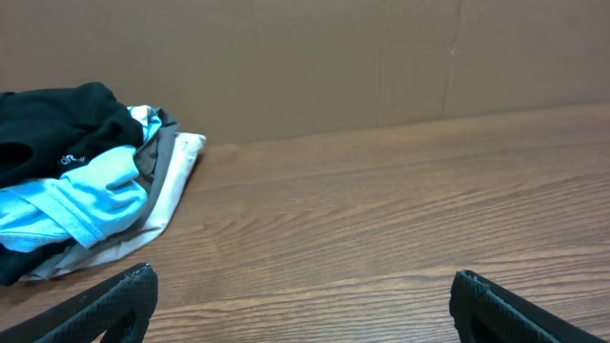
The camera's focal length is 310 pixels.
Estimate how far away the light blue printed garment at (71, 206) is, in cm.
31.0
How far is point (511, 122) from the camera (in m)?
0.62
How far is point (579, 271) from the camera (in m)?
0.30
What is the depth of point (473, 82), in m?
0.63
